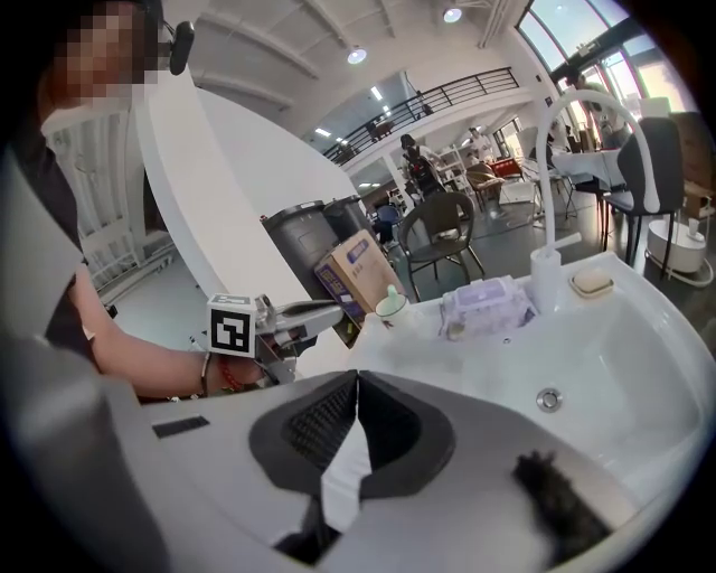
What's the distance to pixel (x=506, y=213) from the camera position?
[a] 1.98 meters
[b] 0.63 meters
[c] 1.12 meters
Answer: [a] 1.98 meters
Pixel (x=450, y=325) and pixel (x=481, y=209): which of them is farther from the lens?
[a] pixel (x=450, y=325)
[b] pixel (x=481, y=209)
Answer: [b] pixel (x=481, y=209)
Between pixel (x=474, y=238) and pixel (x=497, y=209), which is nearer the lens?
[a] pixel (x=474, y=238)
[b] pixel (x=497, y=209)
Answer: [a] pixel (x=474, y=238)
Between pixel (x=481, y=209) and pixel (x=497, y=209), what's the distance?
[a] 0.34 meters
[b] 0.49 meters
Answer: [a] 0.34 meters
